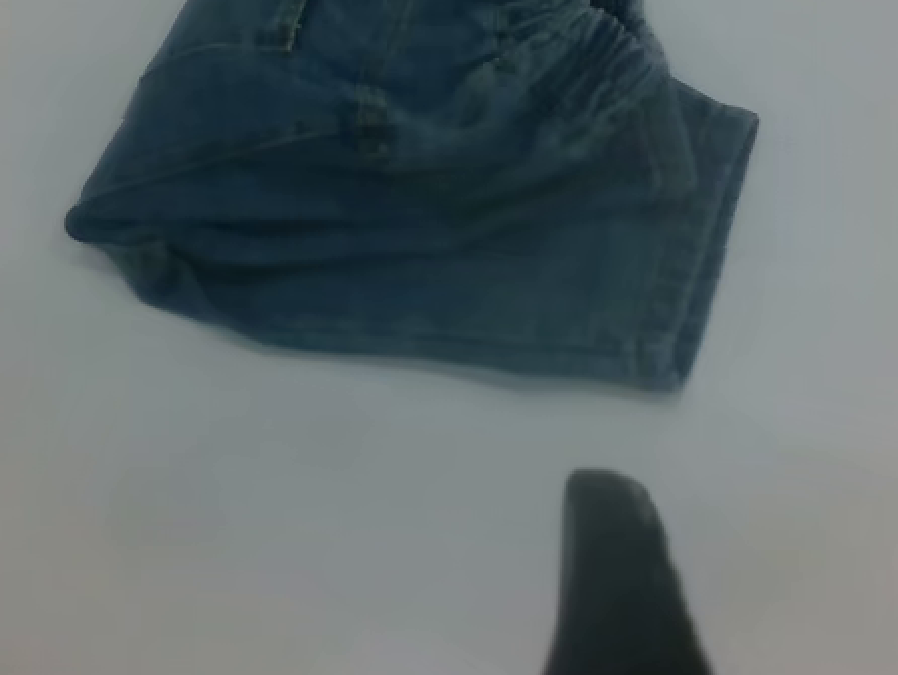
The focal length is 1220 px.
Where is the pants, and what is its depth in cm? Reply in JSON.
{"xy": [419, 174], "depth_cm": 51.6}
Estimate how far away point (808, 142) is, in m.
0.610
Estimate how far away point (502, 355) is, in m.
0.514
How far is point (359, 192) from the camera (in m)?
0.531
